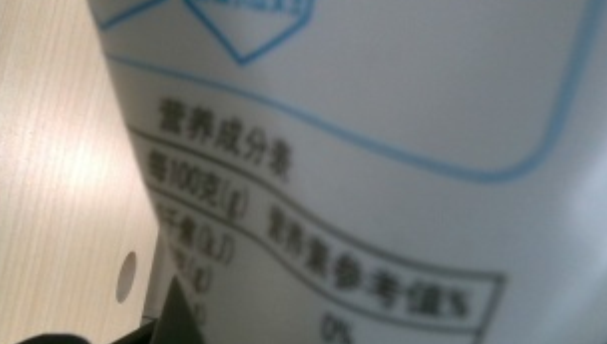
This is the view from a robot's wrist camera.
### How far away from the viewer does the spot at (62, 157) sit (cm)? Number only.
26.6

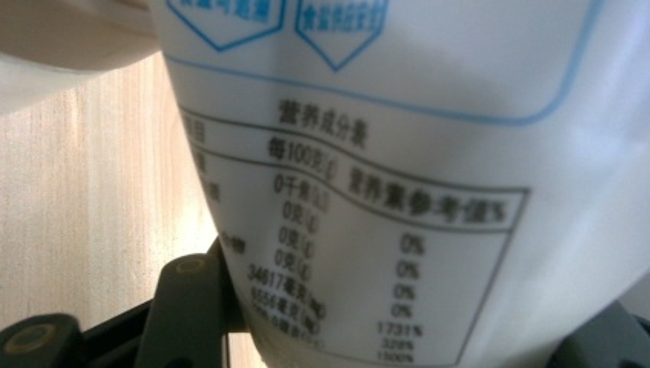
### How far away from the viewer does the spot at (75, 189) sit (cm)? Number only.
13.0

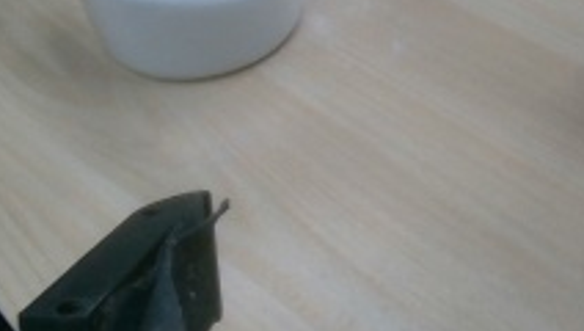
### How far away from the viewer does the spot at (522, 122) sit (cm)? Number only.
19.2

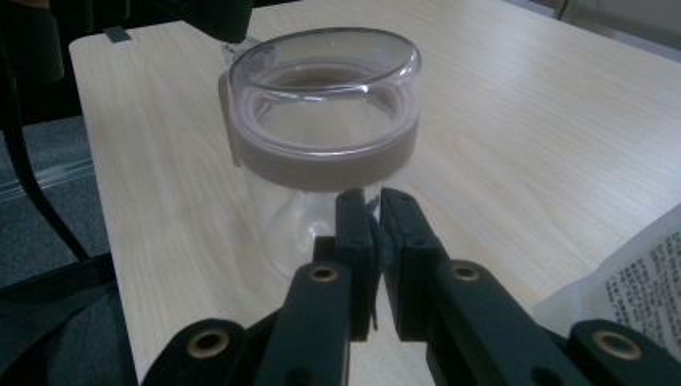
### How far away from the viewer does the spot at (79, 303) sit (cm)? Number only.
29.0

